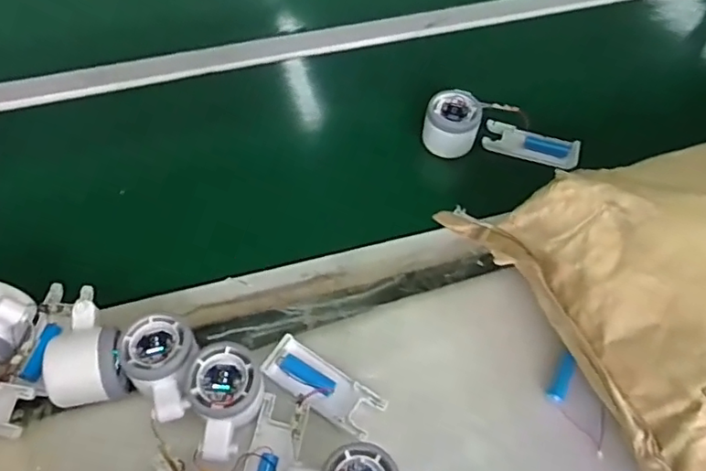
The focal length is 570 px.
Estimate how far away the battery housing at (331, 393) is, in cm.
47.8
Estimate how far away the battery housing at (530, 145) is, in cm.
64.4
